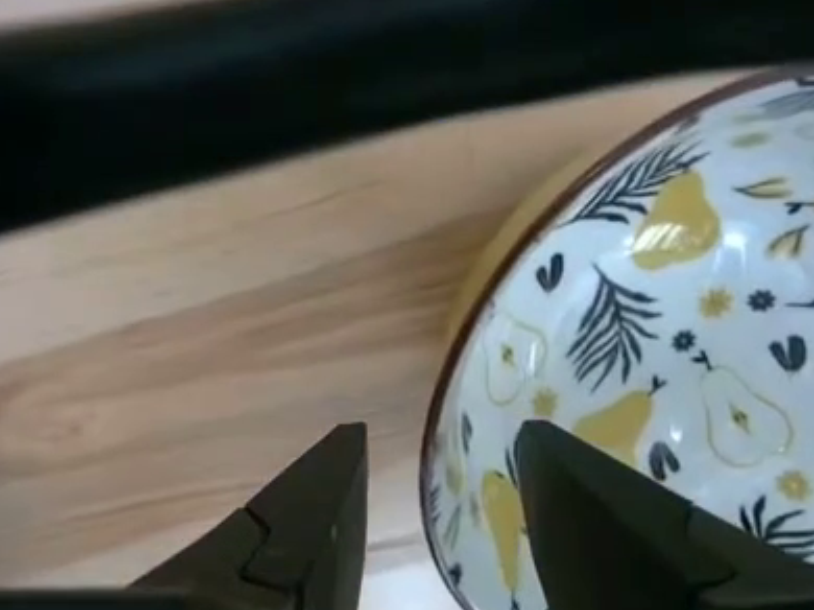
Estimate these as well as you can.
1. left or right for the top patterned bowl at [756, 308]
Right
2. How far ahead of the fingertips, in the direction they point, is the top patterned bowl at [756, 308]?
5.5 cm
